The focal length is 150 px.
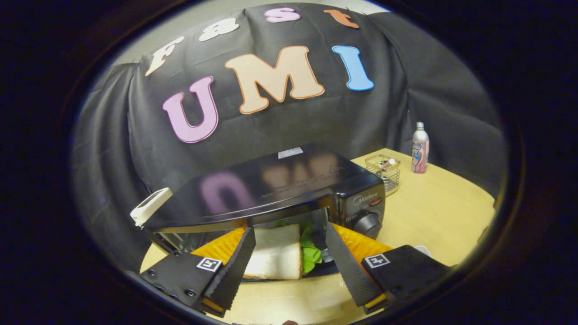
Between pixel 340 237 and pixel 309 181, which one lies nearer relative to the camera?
pixel 340 237

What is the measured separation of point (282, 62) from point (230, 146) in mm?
480

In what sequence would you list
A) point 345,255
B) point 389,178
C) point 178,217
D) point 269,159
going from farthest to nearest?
point 389,178, point 269,159, point 178,217, point 345,255

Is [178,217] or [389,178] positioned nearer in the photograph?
[178,217]

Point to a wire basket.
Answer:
(384, 174)

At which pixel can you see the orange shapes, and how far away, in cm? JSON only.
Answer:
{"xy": [223, 246], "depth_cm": 8.9}

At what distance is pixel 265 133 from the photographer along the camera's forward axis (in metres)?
0.59

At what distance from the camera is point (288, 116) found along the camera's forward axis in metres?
0.58

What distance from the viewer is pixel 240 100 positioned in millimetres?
517

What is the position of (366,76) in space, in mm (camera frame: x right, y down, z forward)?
(373, -531, 527)

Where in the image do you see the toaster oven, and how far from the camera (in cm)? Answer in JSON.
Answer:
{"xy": [280, 189], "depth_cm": 14.8}

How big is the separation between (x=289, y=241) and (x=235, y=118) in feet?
1.86

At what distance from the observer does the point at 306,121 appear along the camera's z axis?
598 mm

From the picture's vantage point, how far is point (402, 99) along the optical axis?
605mm

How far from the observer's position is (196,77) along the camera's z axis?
1.411ft

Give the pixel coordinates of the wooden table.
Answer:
(433, 211)

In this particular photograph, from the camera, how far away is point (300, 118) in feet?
1.93

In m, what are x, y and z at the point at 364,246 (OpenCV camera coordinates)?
(0.054, 0.066, 0.085)

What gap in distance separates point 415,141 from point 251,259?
1.788 ft

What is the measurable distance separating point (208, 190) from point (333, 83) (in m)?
0.66

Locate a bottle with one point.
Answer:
(419,149)

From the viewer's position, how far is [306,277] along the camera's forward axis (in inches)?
6.99

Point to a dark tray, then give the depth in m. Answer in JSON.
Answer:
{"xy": [327, 268], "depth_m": 0.177}
